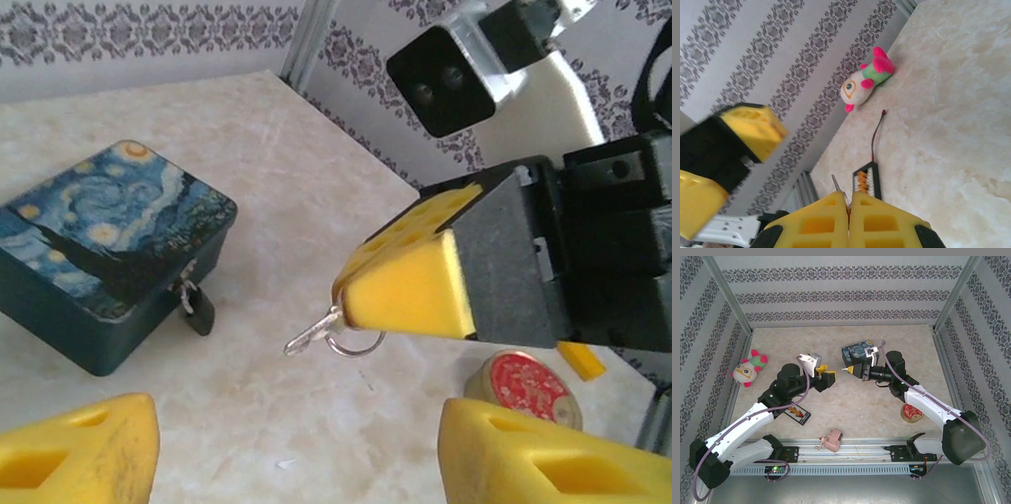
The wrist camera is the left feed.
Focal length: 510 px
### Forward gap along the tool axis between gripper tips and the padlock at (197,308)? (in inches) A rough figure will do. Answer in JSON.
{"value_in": 11}

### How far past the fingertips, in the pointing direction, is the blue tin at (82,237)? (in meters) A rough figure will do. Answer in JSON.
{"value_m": 0.27}

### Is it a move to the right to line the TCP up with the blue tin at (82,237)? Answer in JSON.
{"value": false}

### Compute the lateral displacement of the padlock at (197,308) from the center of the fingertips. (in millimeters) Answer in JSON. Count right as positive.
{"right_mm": -83}

